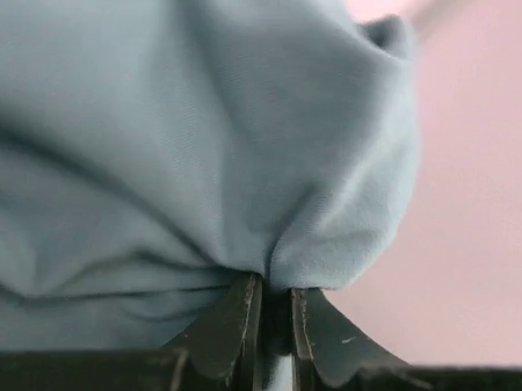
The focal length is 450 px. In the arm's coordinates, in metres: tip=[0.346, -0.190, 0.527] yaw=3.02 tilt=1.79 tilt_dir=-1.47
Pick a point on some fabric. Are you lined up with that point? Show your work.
Fabric: pixel (143, 116)
Going straight down, the gripper lands at: (276, 271)
Offset right in the picture: about -0.063 m
Offset up in the picture: about 0.013 m
Picture right, in the arm's axes = (cos(yaw), sin(yaw)) = (cos(3.02), sin(3.02)) = (-0.993, 0.121)
Picture up, in the arm's axes = (-sin(yaw), cos(yaw)) = (-0.121, -0.993)
Move = offset right * picture right + offset up * picture up = -0.063 * (-0.993, 0.121) + 0.013 * (-0.121, -0.993) = (0.061, -0.021) m
Target = tip + move = (0.346, -0.190) + (0.061, -0.021) = (0.407, -0.211) m
Distance to move = sqrt(0.061^2 + (-0.021)^2) = 0.065 m
Lined up (within 0.02 m)? 0.065 >= 0.02, so no
